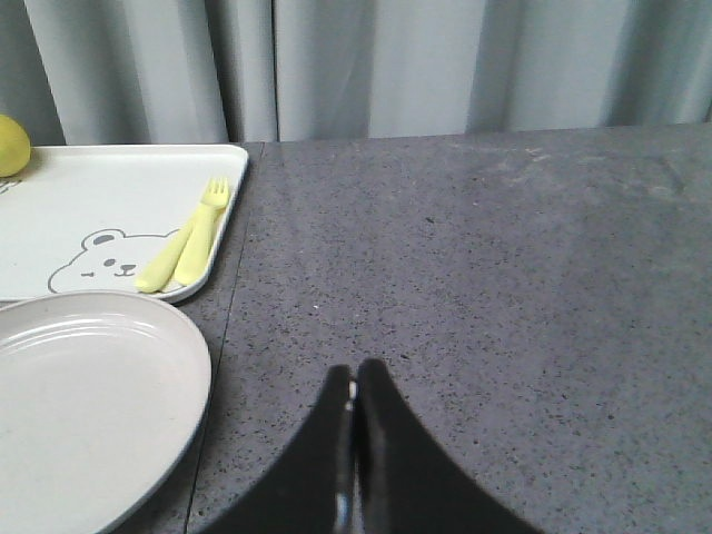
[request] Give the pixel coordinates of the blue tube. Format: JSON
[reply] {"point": null}
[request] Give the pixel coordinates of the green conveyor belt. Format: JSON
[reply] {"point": null}
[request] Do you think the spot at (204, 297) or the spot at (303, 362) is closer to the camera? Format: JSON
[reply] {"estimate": "spot at (303, 362)"}
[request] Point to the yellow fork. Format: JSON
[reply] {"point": [195, 238]}
